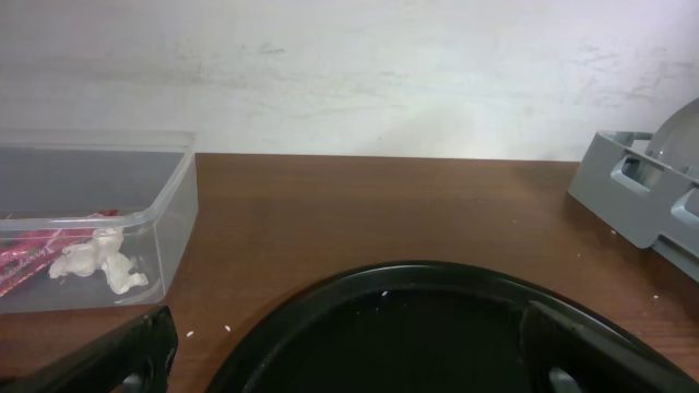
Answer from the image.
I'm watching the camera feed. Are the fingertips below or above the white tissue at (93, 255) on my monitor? below
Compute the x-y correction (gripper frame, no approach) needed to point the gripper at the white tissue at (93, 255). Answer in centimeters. left by 19.6 / down by 8.6
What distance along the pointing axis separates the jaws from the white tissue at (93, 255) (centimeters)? 15.0
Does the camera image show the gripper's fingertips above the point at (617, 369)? yes
